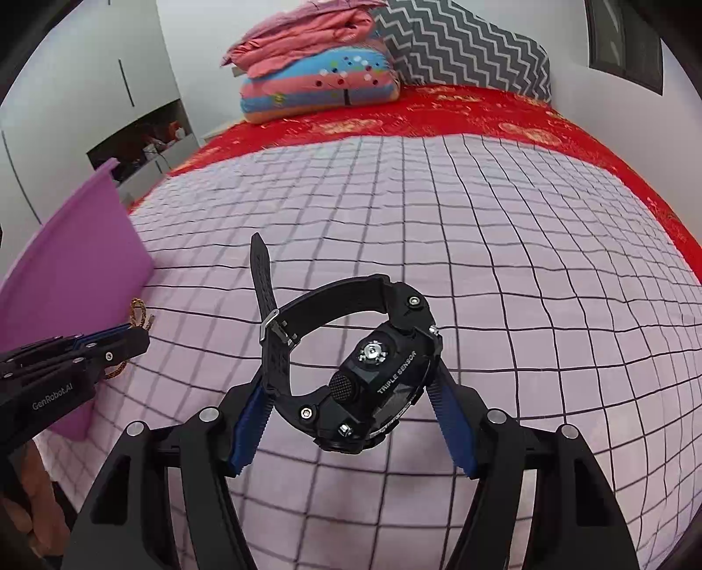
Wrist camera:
Of pixel <299, 470> and pixel <554, 154>, the one nearer the lens is pixel <299, 470>.
In this photo, of pixel <273, 130> and the chunky black wristwatch located at <372, 376>, the one closer to the camera is the chunky black wristwatch located at <372, 376>.
Of the pair pixel <571, 208> and pixel <550, 401>, the one farther out is pixel <571, 208>.
Of pixel <566, 212> and pixel <245, 127>, the shallower in depth is pixel <566, 212>.
Pixel <554, 154> and the chunky black wristwatch located at <372, 376> sit about 0.718 meters from each other.
From pixel <566, 212> to pixel <550, 401> it is 0.308 meters.
